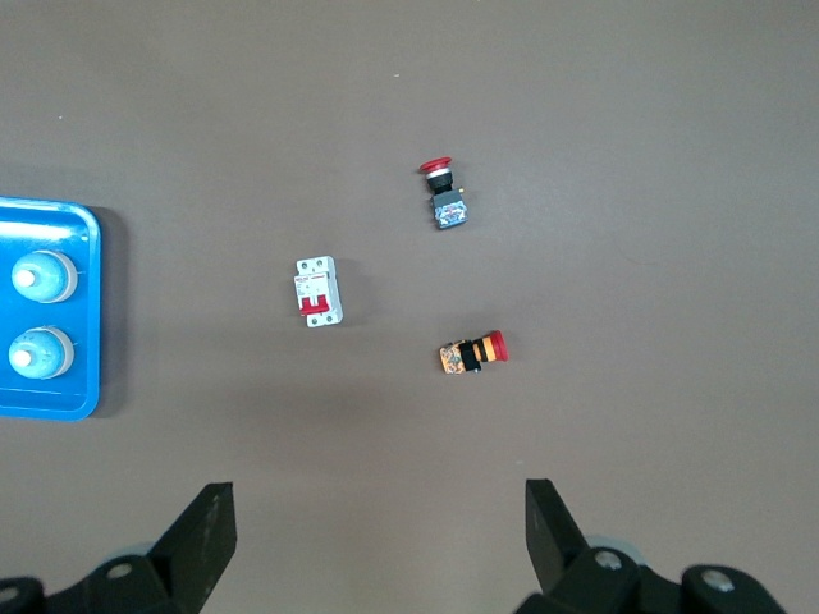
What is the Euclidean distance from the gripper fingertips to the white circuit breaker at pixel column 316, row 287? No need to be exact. 16 inches
